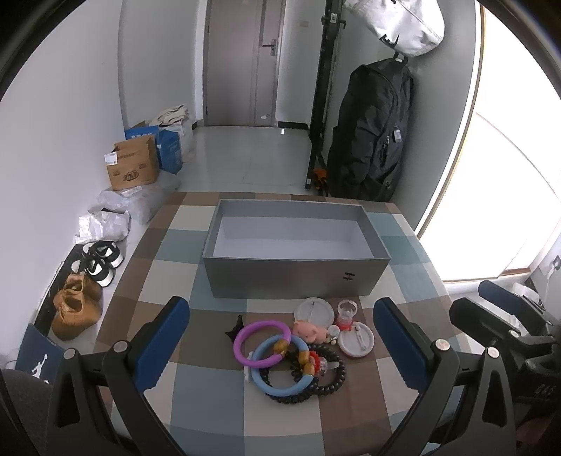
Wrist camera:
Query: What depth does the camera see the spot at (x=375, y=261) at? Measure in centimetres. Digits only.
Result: 19.7
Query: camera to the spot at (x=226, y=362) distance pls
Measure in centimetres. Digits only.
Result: 17.0
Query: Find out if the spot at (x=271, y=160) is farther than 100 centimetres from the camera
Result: Yes.
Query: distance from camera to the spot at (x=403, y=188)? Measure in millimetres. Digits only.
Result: 511
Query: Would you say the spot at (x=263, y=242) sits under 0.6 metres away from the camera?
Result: Yes.
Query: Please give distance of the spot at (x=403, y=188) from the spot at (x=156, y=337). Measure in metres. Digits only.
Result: 0.614
